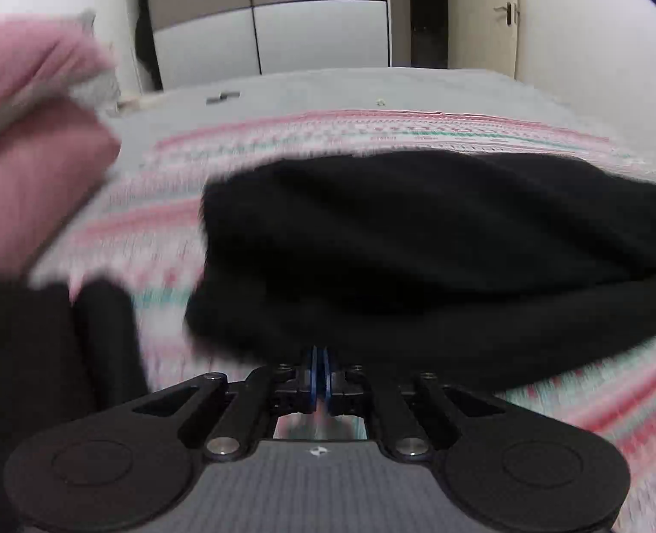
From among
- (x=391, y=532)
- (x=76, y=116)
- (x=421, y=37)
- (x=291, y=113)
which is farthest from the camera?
(x=421, y=37)

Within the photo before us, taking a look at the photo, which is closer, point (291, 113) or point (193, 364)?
point (193, 364)

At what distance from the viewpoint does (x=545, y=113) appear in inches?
24.47

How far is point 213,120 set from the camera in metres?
0.571

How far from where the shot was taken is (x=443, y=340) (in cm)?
14.6

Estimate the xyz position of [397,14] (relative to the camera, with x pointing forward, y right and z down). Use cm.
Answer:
(252.6, 76.2, -267.2)

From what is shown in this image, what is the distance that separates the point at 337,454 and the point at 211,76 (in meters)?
2.145

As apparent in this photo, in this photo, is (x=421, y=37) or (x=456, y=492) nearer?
(x=456, y=492)

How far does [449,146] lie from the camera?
380 mm

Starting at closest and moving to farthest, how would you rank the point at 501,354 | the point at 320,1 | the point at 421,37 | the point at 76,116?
the point at 501,354, the point at 76,116, the point at 320,1, the point at 421,37

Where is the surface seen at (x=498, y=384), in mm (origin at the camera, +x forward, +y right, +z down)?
(135, 86, 58)

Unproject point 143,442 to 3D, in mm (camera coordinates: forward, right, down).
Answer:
(52, -40, 38)

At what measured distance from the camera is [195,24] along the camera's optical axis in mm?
1395

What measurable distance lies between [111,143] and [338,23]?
1.776 metres

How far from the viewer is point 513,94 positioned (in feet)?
2.555

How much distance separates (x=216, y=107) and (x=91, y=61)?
1.552ft

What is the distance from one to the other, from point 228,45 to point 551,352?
6.898 feet

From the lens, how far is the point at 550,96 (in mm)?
821

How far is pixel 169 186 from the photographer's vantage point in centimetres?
33.5

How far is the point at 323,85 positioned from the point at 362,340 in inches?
32.72

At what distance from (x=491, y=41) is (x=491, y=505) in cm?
250.2

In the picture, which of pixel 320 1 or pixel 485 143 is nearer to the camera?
pixel 485 143

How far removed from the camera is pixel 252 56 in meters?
1.601
